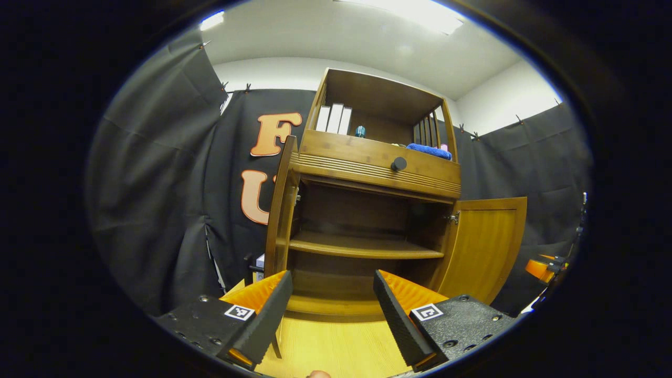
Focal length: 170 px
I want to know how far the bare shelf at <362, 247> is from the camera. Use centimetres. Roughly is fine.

55

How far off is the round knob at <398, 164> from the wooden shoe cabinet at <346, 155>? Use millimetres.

151

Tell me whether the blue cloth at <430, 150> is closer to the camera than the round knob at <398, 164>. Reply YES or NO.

NO

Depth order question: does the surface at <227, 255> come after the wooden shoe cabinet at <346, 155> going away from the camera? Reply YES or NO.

YES

